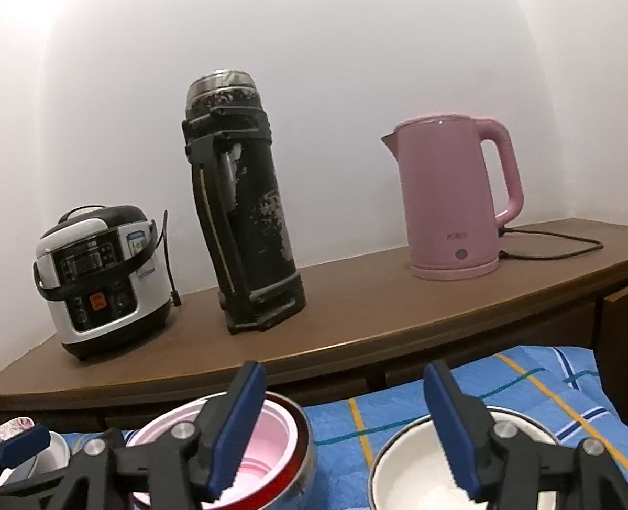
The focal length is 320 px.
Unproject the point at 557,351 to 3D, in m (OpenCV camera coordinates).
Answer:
(0.266, 0.100, 0.265)

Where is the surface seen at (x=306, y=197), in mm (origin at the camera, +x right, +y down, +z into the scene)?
(-18, -123, 676)

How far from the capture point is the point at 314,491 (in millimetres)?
176

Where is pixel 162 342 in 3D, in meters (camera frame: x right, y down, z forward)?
(-0.217, 0.118, 0.406)

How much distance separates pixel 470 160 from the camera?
39.5 cm

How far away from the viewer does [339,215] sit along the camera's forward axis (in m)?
0.686

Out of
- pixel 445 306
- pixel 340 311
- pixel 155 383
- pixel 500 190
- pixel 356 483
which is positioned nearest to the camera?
pixel 356 483

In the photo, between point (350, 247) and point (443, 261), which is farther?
point (350, 247)

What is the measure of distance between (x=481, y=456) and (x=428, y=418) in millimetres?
122

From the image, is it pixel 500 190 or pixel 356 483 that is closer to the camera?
pixel 356 483

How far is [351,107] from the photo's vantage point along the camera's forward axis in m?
0.650

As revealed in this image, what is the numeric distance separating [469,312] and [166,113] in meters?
0.713

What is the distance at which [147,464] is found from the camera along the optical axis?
0.064m

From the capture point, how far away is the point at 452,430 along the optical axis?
7.5 cm

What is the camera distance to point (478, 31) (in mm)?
621

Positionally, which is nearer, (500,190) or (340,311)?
(340,311)

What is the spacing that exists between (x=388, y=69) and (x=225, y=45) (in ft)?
1.249

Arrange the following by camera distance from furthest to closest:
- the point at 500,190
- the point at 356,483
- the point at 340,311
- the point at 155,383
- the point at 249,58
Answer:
the point at 500,190 > the point at 249,58 > the point at 340,311 > the point at 155,383 > the point at 356,483

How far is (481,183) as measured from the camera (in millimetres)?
403

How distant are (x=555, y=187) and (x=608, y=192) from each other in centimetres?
17.1

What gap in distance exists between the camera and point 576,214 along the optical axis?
0.679 m

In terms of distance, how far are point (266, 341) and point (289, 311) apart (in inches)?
2.55

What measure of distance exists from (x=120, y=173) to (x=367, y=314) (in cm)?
64.8
